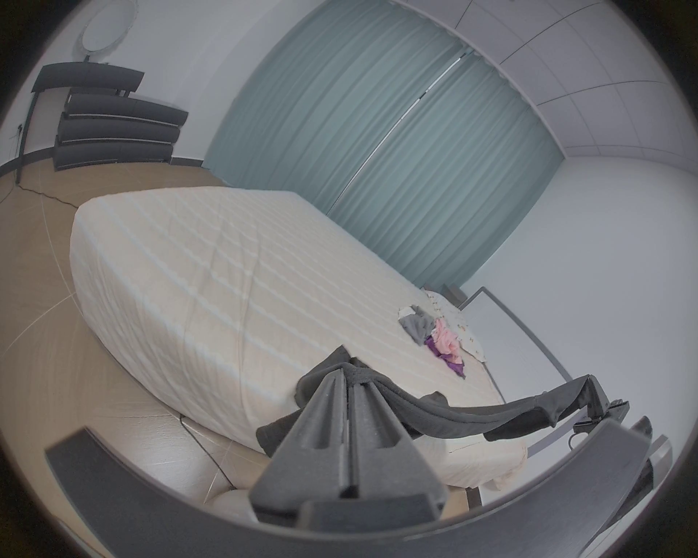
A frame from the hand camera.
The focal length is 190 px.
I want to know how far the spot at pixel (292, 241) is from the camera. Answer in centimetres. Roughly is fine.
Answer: 74
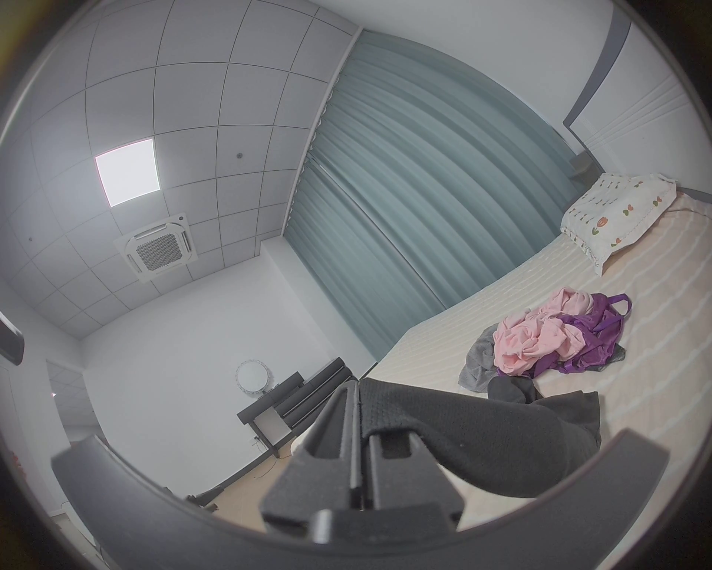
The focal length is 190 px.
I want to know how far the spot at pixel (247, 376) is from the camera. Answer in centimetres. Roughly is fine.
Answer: 241
